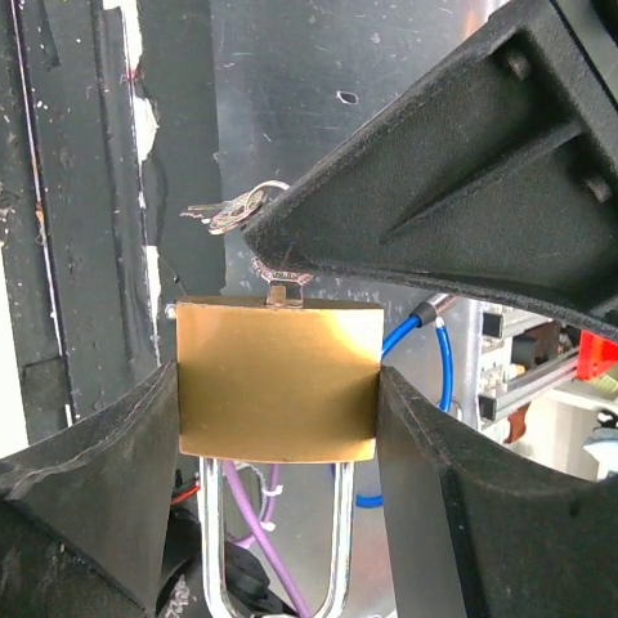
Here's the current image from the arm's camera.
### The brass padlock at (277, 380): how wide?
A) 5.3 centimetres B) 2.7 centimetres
A) 5.3 centimetres

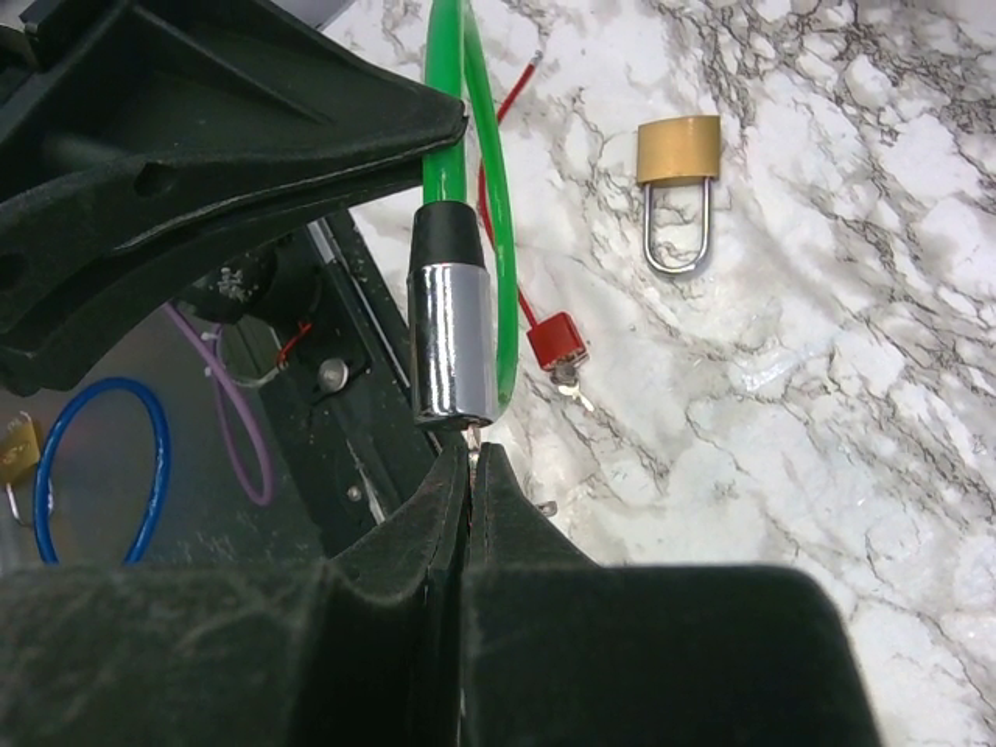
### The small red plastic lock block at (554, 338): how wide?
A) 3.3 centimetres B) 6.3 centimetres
A) 3.3 centimetres

